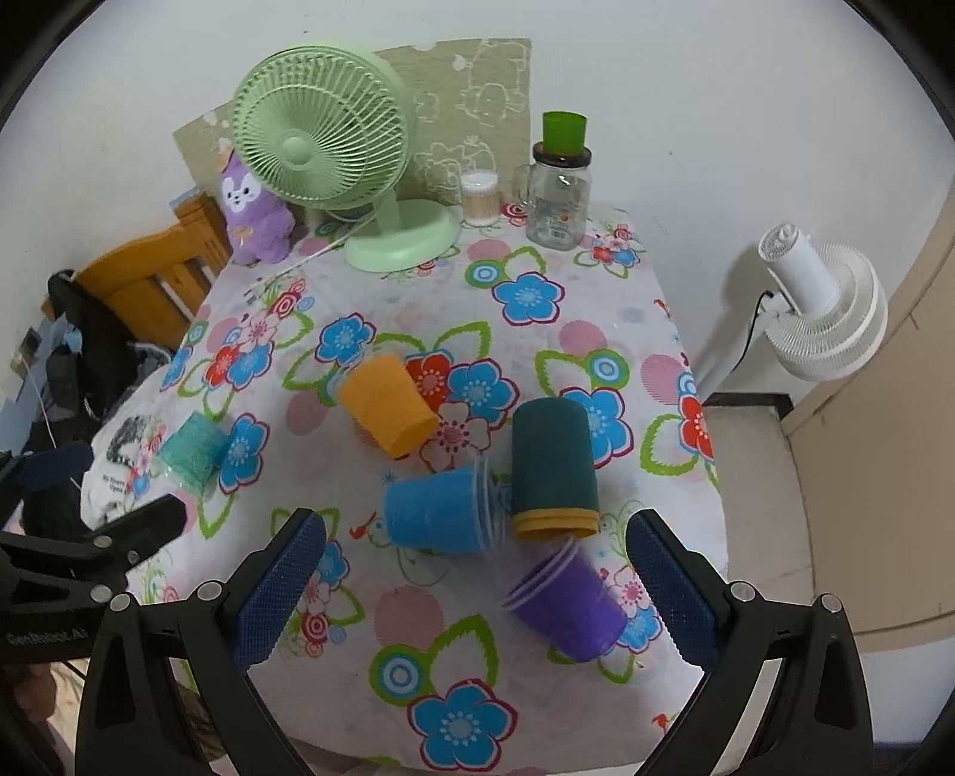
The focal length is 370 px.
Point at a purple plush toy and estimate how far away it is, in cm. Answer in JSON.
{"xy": [260, 222], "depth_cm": 44.8}
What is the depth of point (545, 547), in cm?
27.9
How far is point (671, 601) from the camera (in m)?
0.076
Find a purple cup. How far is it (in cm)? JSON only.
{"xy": [561, 599], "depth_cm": 20.5}
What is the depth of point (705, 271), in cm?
61.3
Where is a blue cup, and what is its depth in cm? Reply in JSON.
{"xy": [449, 513], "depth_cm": 24.0}
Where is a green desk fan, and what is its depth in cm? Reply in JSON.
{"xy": [323, 119], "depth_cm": 23.5}
